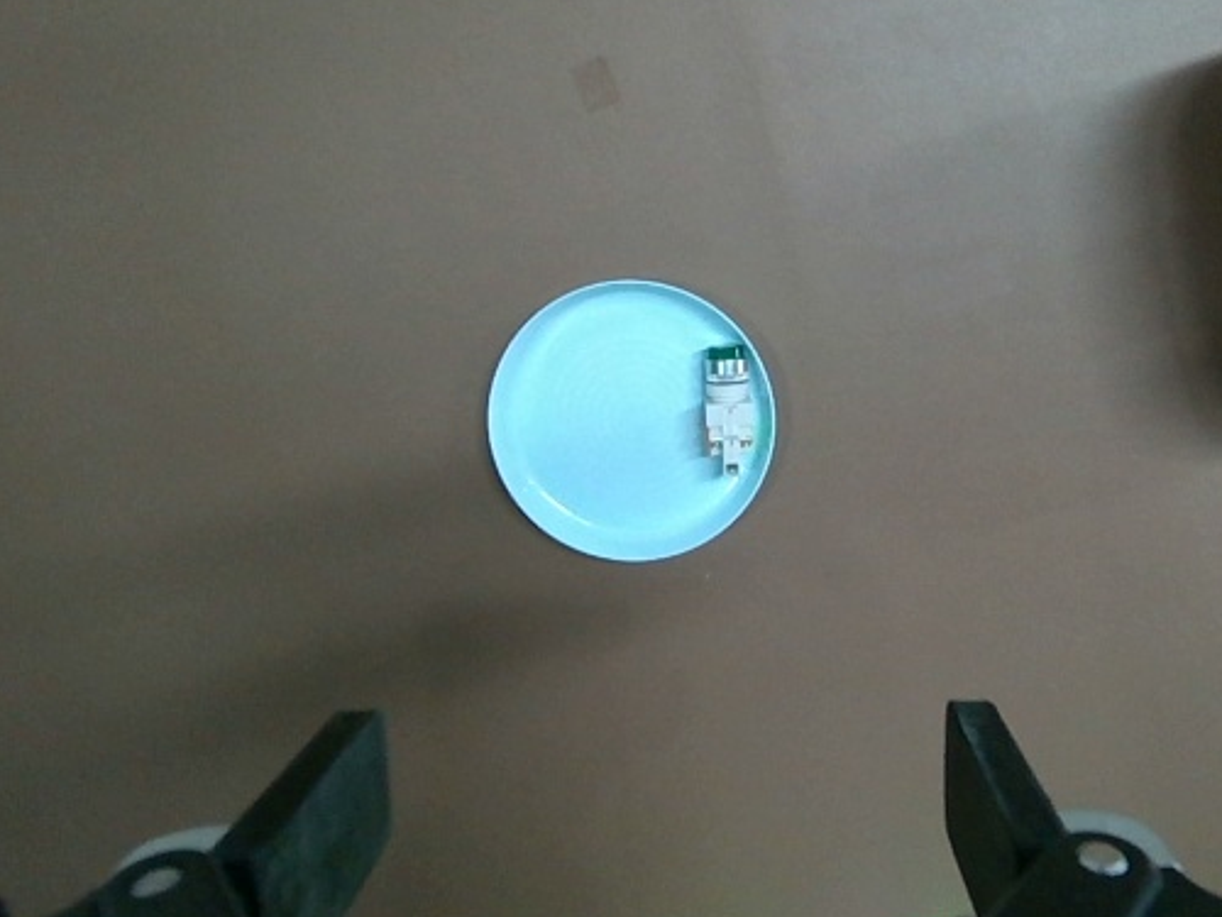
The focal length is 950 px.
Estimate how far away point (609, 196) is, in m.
0.603
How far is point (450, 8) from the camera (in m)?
0.584
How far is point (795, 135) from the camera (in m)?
0.598
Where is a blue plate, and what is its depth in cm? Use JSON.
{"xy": [607, 463], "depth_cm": 62.7}
